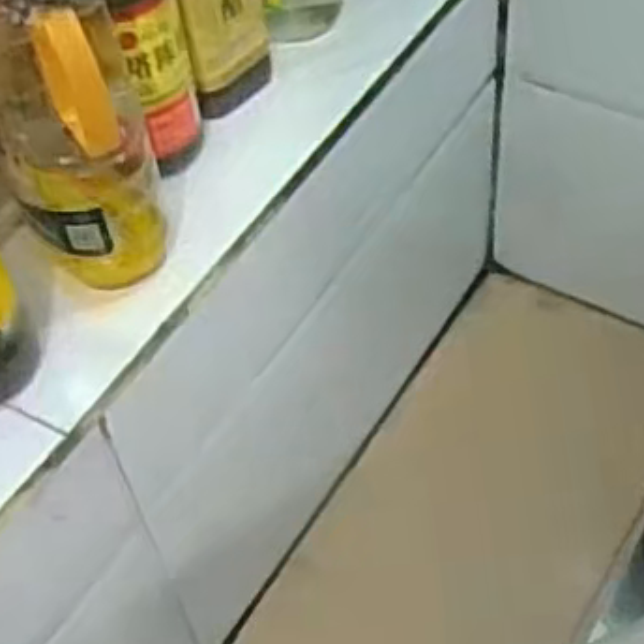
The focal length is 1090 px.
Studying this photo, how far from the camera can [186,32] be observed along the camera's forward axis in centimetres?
64.3

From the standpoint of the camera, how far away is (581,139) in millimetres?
922

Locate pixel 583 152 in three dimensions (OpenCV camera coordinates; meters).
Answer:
(0.221, -0.142, 0.927)

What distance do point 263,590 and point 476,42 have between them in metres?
0.454

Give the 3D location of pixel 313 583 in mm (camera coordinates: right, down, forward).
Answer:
(-7, 211, 870)

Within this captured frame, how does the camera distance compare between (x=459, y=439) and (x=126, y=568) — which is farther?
(x=459, y=439)

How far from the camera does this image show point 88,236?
57.3 centimetres

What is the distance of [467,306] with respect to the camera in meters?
1.022

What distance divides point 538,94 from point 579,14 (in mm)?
75

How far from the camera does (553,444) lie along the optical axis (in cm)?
93.9

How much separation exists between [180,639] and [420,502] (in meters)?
0.238

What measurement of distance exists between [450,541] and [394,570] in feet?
0.178

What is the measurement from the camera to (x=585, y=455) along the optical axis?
934 mm

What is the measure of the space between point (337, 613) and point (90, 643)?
242 millimetres

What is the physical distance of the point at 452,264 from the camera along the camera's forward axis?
38.95 inches

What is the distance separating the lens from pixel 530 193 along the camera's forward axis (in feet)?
3.162

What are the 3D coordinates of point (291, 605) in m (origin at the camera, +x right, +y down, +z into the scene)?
(-0.024, 0.226, 0.857)

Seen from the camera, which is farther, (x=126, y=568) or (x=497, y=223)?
(x=497, y=223)

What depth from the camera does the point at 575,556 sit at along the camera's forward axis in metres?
0.908

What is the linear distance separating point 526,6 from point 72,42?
47.5 centimetres
